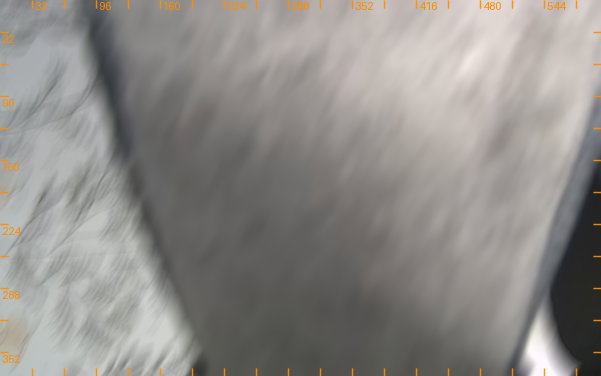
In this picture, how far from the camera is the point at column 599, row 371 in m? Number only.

0.307

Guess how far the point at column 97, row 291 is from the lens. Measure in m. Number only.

0.299

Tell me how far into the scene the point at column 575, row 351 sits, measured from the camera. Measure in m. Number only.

0.306

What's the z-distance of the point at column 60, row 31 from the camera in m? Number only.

0.295

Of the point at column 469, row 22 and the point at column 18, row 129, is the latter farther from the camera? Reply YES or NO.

YES

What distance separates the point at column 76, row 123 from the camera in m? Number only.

0.297

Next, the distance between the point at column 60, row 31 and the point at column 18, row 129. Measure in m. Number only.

0.055

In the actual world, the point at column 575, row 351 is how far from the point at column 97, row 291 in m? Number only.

0.266

